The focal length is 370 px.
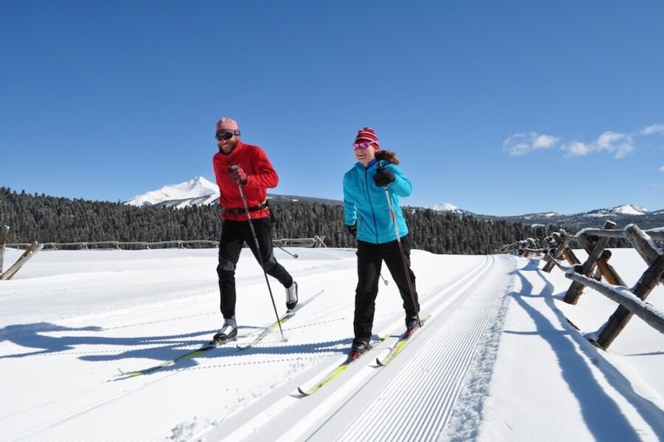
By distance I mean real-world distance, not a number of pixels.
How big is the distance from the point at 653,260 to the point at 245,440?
161 inches

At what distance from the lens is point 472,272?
11.5 m

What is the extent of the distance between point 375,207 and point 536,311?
260cm

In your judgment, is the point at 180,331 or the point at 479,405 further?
the point at 180,331

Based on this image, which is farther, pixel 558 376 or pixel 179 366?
pixel 179 366

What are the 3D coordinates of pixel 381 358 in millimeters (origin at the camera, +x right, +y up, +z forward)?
(425, -1174, 3125)

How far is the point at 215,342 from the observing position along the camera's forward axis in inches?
146

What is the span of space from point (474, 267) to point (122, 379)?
13231 millimetres

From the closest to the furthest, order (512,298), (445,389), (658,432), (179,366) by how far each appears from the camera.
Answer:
(658,432)
(445,389)
(179,366)
(512,298)

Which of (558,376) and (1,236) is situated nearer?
(558,376)

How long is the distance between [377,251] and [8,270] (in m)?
9.89

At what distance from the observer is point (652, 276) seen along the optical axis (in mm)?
3457

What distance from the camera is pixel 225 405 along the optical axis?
7.61 ft

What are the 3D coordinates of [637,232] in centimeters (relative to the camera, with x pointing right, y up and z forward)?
(324, -12, 389)

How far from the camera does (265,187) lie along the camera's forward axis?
399 cm

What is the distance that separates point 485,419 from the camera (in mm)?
1855

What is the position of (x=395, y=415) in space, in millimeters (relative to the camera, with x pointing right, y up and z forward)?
(373, -1139, 2139)

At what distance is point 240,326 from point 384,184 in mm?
2674

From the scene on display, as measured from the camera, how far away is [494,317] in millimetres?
4371

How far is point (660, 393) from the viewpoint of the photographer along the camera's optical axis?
2.38m

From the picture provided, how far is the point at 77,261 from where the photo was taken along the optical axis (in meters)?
13.9

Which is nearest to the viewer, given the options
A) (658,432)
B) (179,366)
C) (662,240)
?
(658,432)

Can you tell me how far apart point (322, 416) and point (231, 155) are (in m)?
2.90
